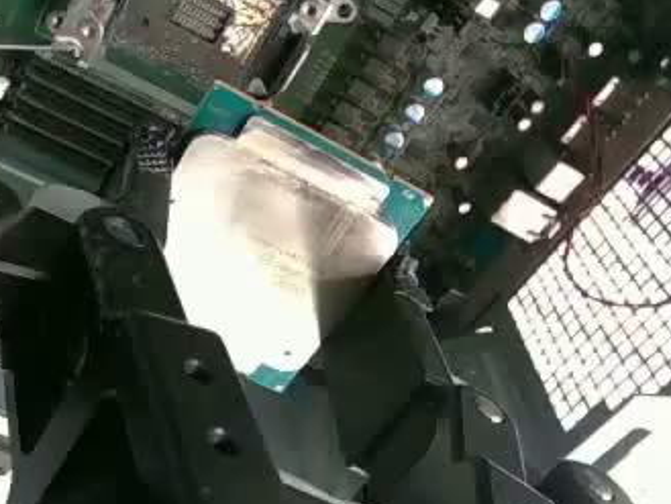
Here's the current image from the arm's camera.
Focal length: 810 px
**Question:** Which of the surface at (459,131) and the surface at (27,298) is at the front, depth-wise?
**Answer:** the surface at (27,298)

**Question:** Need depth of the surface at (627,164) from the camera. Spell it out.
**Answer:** three hundred twenty-four millimetres

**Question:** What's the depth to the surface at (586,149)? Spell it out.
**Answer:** three hundred forty millimetres

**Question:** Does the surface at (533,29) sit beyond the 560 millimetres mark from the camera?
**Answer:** nope

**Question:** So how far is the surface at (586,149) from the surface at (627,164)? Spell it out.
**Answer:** twenty millimetres

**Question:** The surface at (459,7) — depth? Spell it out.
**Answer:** three hundred nine millimetres

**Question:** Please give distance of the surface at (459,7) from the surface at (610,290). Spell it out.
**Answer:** one hundred sixteen millimetres

